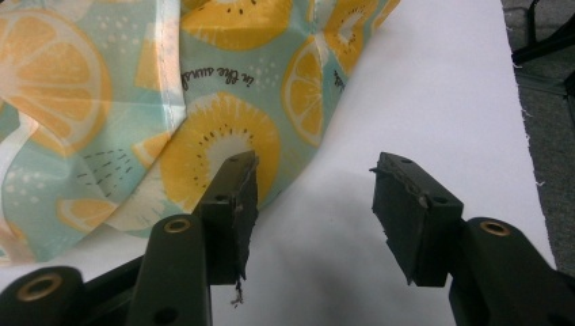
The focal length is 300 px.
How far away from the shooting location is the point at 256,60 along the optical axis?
0.110m

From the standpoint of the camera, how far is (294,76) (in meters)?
0.119

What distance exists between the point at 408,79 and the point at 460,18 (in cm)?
8.7

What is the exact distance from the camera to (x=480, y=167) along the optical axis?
0.141 m

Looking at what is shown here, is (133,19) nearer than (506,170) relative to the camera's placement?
Yes

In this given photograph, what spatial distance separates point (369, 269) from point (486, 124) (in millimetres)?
105

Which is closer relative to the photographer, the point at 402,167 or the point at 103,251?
the point at 402,167

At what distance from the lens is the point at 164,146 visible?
0.326 ft

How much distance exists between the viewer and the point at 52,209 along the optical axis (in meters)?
0.088

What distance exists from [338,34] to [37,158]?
0.418 ft

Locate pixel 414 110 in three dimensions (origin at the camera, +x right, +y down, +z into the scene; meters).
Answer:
(0.070, -0.028, 0.161)

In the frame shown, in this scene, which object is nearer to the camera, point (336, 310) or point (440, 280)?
point (440, 280)

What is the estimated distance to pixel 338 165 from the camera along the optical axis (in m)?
0.140

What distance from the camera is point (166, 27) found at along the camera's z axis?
0.095 meters

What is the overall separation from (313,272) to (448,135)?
0.327ft

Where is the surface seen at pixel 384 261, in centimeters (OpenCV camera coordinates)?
(3.8, 3.9, 11.6)

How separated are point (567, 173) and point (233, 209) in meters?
1.132

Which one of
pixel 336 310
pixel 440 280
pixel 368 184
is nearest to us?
pixel 440 280

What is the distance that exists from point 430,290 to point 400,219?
48 millimetres

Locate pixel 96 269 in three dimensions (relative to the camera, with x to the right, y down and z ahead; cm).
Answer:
(-7.4, 4.2, 11.4)

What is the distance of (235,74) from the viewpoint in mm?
108

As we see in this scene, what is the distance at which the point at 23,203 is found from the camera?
85 mm

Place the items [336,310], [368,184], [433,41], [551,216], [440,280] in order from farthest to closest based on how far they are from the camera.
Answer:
[551,216]
[433,41]
[368,184]
[336,310]
[440,280]
